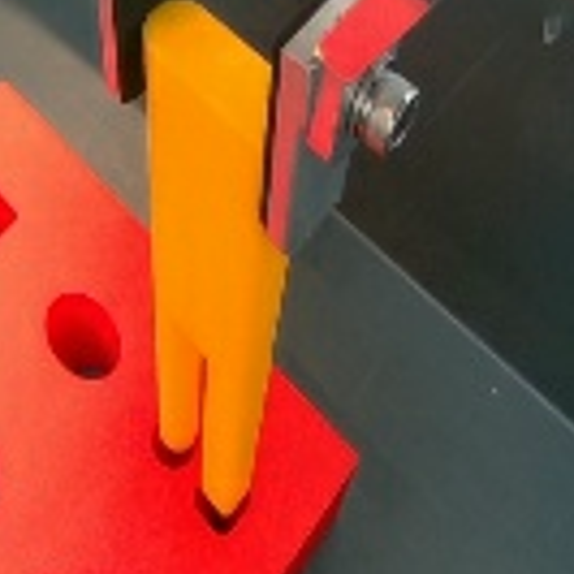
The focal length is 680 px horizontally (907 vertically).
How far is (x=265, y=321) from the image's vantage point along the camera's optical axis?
17.4cm

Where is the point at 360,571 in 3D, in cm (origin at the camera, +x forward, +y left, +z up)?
(30.2, -3.1, -9.3)

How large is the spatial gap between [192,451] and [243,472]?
0.047 meters

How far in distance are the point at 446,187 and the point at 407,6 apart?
23.9 centimetres

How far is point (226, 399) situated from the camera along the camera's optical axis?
0.196m

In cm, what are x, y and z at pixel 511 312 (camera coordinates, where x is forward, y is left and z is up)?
(34.7, -10.7, -0.9)

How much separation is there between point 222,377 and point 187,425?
53 millimetres

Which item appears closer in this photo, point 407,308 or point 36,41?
point 407,308

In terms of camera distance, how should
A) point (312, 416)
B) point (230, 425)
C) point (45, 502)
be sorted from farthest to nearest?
1. point (312, 416)
2. point (45, 502)
3. point (230, 425)

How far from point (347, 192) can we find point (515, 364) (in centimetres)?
10.7

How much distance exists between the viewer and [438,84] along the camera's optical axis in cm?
31.9

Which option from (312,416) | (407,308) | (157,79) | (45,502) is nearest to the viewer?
(157,79)

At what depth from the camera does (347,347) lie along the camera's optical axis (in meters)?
0.350

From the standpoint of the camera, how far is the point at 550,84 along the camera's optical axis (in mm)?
292

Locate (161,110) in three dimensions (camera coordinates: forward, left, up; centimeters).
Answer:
(15.0, 2.8, 3.0)

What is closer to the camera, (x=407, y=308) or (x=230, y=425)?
(x=230, y=425)

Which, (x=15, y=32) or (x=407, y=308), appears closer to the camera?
(x=407, y=308)

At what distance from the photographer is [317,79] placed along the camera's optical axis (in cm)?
10.9

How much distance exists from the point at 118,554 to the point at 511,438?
0.641ft

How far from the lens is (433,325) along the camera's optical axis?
1.191 feet

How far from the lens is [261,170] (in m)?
0.134

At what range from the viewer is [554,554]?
12.57 inches

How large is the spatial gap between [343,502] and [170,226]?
17.7cm
